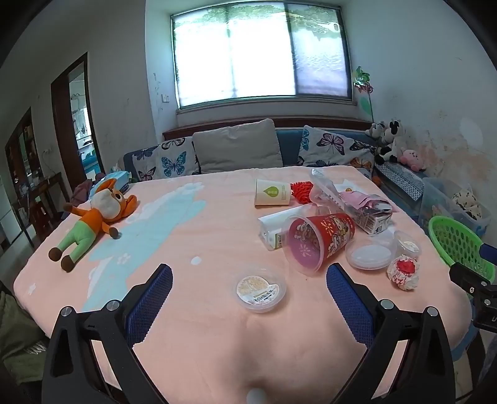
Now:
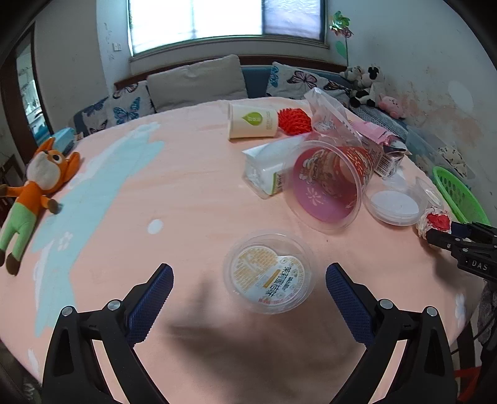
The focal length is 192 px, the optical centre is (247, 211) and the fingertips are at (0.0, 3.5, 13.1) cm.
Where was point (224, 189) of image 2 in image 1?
[244, 242]
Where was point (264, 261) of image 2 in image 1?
[259, 285]
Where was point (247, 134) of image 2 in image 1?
[268, 202]
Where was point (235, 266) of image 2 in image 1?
[240, 284]
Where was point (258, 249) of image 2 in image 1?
[256, 277]
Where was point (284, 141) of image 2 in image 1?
[289, 210]
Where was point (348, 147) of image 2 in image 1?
[329, 215]
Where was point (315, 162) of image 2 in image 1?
[307, 226]
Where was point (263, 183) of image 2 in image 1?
[271, 240]
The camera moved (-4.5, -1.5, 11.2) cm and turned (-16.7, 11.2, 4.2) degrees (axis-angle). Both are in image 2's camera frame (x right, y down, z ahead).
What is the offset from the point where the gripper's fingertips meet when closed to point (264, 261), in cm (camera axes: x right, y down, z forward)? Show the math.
Same point in image 1: (259, 285)
Lens distortion: small
Without the rotation = (259, 285) rotated by (16.7, -11.2, -4.2) degrees = (225, 226)
Disparity in x = 225 - 264 = -39 px
Pixels from centre = 225 - 247 = -22 px
Depth = (focal length × move right - pixels from centre × move ahead) / disparity = (192 × (-4.5) - (-22) × 11.2) / (-39) = (-864 - (-246.4)) / (-39) = -617.6 / (-39) = 15.8 cm
Right of the camera ≈ 1.4 cm
Down from the camera ≈ 4.3 cm
Offset = (right, down, depth) - fingertips = (1.4, 4.3, 15.8) - (0.0, 3.5, 13.1) = (1.4, 0.8, 2.7) cm
Would the fingertips close on that exact spot? no
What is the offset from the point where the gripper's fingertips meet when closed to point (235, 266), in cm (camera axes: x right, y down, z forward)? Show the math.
Same point in image 1: (240, 284)
Lens distortion: too large to triangulate
Depth ≈ 14.0 cm
Right of the camera = (x - centre x) × depth / focal length = (235 - 247) × 14.0 / 192 = -0.9 cm
Down from the camera = (y - centre y) × depth / focal length = (266 - 211) × 14.0 / 192 = 4.0 cm
Offset = (right, down, depth) - fingertips = (-0.9, 4.0, 14.0) - (0.0, 3.5, 13.1) = (-0.9, 0.5, 0.9) cm
Would the fingertips close on that exact spot? maybe
